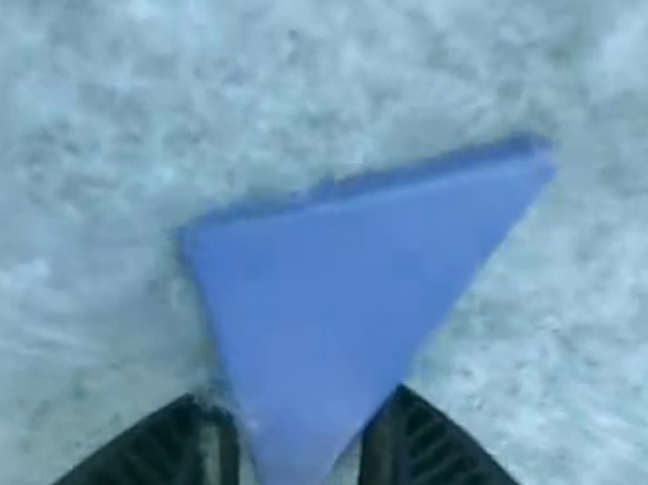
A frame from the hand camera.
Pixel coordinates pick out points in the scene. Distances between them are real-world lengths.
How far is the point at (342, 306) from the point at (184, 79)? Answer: 35 mm
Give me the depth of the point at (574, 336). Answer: 115 mm
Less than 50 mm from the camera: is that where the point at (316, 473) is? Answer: no
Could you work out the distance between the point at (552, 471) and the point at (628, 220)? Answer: 42 mm
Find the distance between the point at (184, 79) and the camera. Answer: 100 mm
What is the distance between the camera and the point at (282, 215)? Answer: 102 mm
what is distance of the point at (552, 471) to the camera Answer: 125 mm
